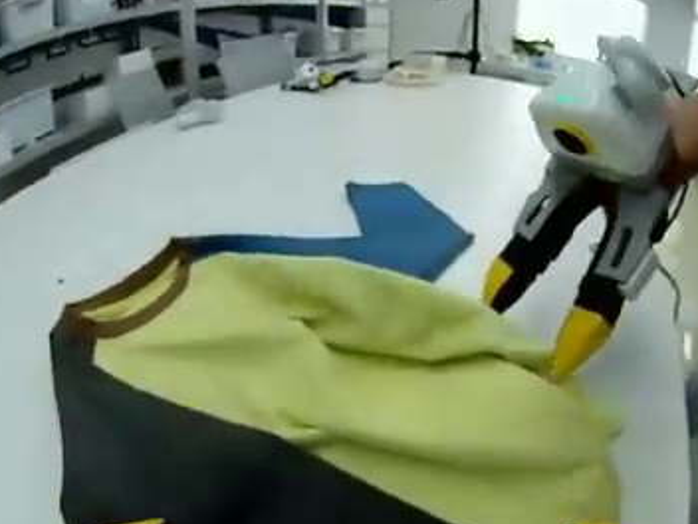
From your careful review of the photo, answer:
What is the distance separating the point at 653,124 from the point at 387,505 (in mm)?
249

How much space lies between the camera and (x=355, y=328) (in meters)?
0.28

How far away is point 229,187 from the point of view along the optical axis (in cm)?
57.0

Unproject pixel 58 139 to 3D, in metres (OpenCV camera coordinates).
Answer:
(-1.448, -0.688, 1.698)

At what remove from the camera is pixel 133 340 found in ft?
0.98

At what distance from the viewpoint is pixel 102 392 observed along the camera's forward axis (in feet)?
0.79

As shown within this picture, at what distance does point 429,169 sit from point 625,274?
0.43 m

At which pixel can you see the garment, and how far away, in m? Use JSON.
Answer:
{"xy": [328, 415], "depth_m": 0.235}

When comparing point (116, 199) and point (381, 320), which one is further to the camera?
point (116, 199)

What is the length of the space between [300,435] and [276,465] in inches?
1.03

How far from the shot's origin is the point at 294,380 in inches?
10.31

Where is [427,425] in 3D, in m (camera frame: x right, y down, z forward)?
(0.044, 0.092, 0.223)

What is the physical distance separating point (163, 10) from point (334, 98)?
64.95 inches

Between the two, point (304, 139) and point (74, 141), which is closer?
point (304, 139)

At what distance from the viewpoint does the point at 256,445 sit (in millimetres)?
205

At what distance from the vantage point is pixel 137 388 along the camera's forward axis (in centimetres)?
25.5

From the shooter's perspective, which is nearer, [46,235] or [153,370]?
[153,370]

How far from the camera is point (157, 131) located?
990 mm
